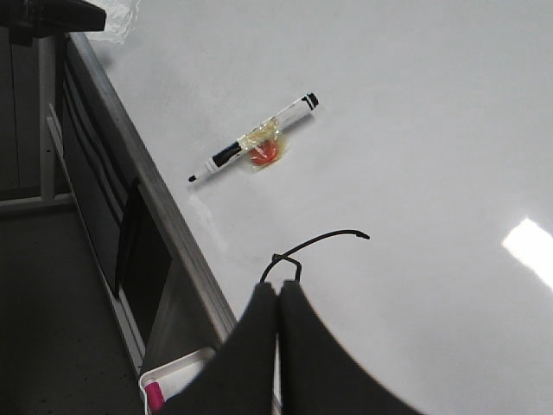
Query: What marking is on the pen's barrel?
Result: The white barrel has dark printing on it.
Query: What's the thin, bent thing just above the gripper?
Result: It's a black cable or wire.
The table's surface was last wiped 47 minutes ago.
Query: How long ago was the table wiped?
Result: The table was last wiped 47 minutes ago.
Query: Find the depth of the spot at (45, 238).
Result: 1.261 meters
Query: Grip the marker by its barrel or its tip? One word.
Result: Barrel.
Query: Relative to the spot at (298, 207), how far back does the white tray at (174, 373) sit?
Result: 0.077 meters
